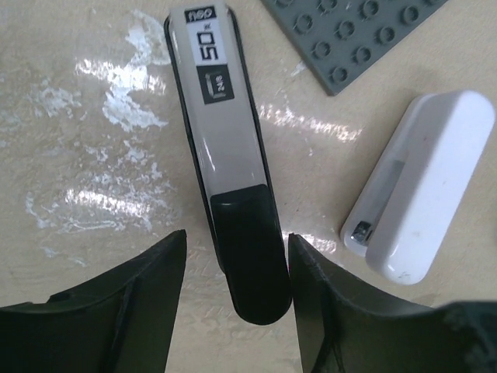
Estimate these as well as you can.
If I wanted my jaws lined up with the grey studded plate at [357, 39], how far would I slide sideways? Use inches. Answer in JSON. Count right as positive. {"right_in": 2.5}
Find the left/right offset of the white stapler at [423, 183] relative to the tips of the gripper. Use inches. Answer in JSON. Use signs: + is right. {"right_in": 3.6}
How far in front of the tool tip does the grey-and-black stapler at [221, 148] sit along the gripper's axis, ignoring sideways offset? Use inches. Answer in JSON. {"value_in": 0.6}
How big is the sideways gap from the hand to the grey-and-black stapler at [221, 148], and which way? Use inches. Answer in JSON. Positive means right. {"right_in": -0.2}
